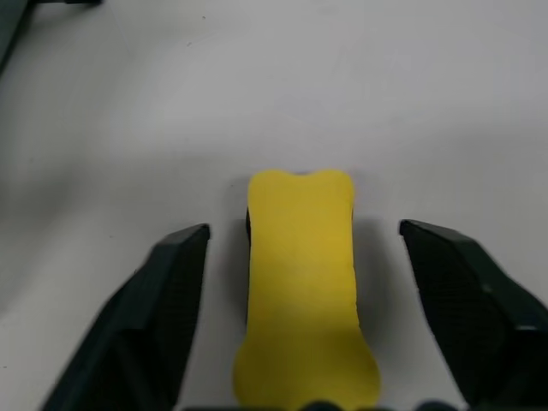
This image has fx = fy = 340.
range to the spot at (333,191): 11.0cm
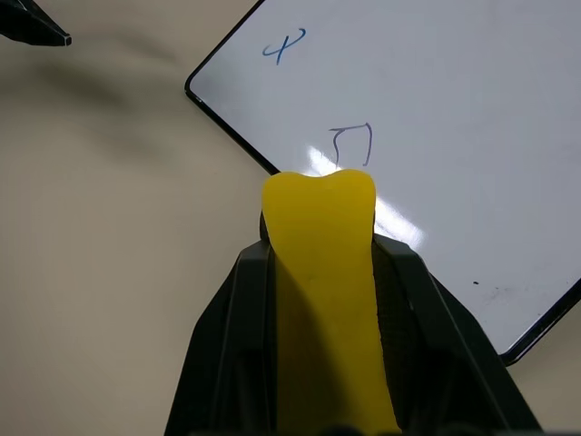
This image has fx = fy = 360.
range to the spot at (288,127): 23.3cm
